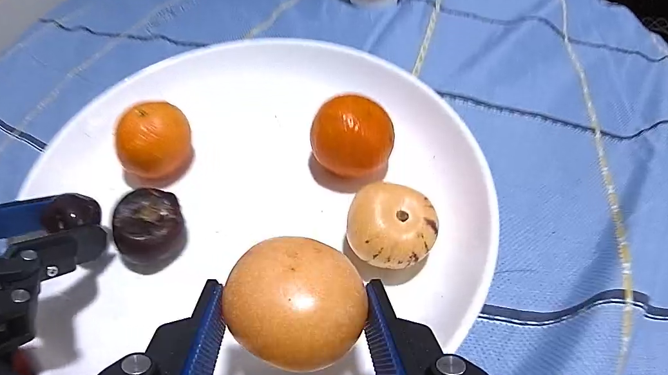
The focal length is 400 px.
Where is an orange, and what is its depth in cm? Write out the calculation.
Location: (352, 130)
Endpoints: (310, 136), (393, 136)
Size in pixels = 393 - 310 = 83 px
True size: about 4.3 cm
Depth = focal length * true size / size in pixels = 400 * 4.3 / 83 = 20.7 cm
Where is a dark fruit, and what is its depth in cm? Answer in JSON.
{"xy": [148, 223], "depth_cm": 18.2}
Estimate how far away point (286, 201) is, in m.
0.21
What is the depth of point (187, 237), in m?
0.20
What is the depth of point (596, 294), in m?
0.15
